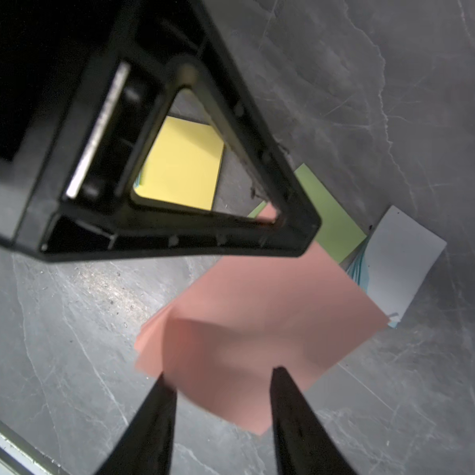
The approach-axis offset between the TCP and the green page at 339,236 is 13 centimeters.
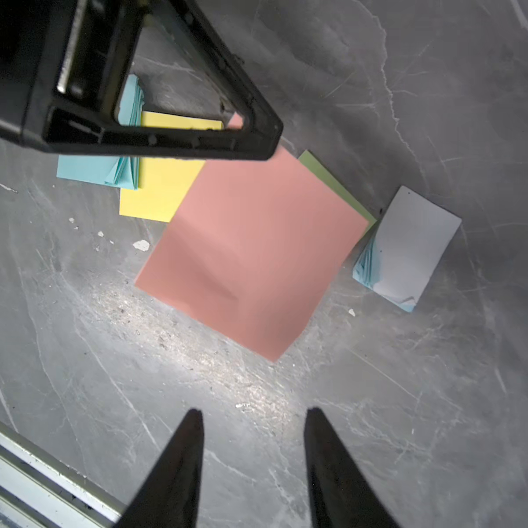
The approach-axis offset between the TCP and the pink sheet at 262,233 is 5 centimeters.
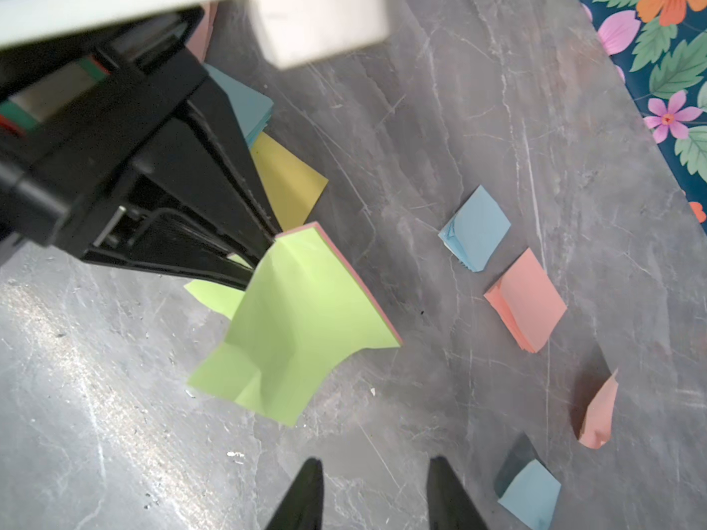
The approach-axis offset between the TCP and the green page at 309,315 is 6 centimeters.
